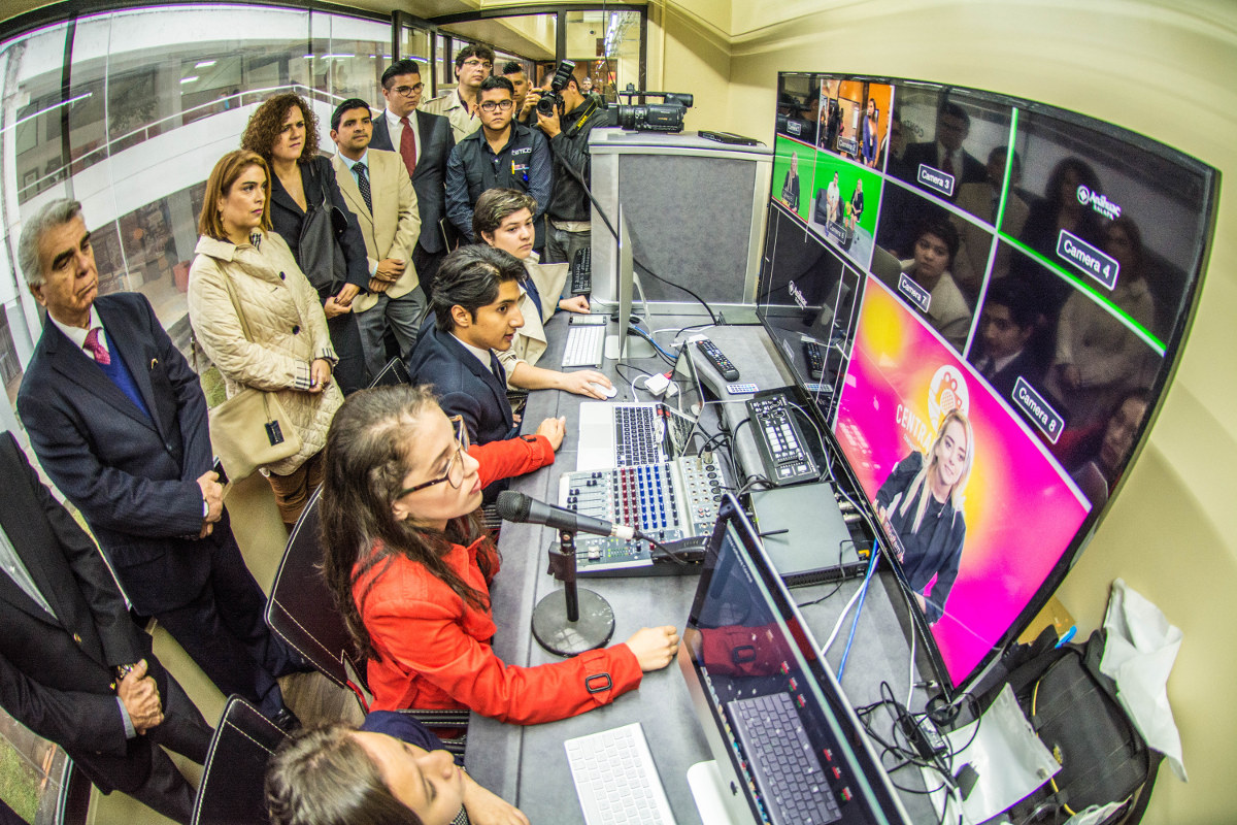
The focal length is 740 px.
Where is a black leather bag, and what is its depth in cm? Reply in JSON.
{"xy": [323, 241], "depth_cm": 244.0}
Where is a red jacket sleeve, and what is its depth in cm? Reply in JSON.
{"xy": [487, 673], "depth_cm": 112.2}
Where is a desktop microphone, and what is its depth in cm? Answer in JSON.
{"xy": [557, 517], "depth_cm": 112.4}
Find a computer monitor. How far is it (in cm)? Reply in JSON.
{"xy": [981, 330], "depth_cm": 101.5}
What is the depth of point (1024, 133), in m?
0.930
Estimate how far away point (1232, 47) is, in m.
0.859
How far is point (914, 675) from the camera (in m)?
1.166
